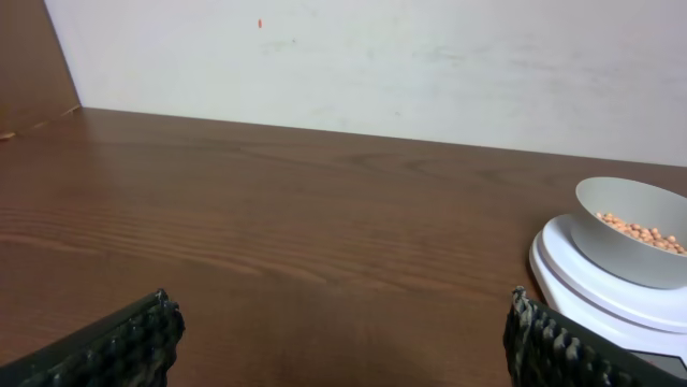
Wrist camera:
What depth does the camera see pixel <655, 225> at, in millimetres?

339 mm from the camera.

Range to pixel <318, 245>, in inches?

I'd say 14.3 in.

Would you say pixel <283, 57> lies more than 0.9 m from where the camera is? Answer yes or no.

No

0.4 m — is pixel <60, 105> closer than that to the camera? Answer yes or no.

No

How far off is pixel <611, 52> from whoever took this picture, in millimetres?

521 mm.

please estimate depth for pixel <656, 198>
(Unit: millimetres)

Around 337 mm.

